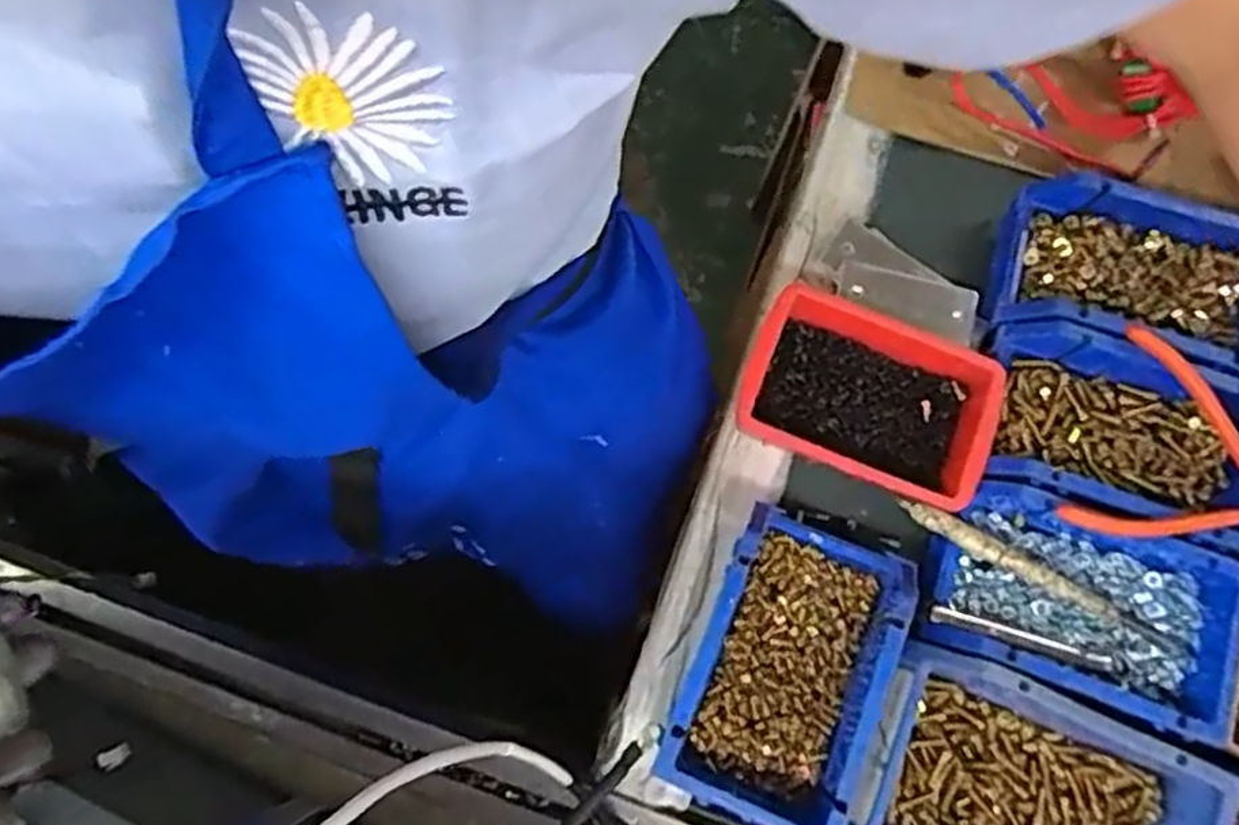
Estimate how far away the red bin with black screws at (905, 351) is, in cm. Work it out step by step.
Edges: (748, 349), (992, 446)
Actual size across the line of sight ~ 16.4 cm
Size in the image = sqrt((992 - 748)**2 + (446 - 349)**2) = 263 px
Focal length ~ 900 px
Distance = focal length * actual size / size in the image = 900 * 16.4 / 263 = 56.1 cm
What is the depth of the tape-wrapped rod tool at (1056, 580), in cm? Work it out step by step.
Edges: (901, 504), (1186, 654)
Actual size across the line of sight ~ 18.8 cm
Size in the image = sqrt((1186 - 901)**2 + (654 - 504)**2) = 322 px
Distance = focal length * actual size / size in the image = 900 * 18.8 / 322 = 52.5 cm
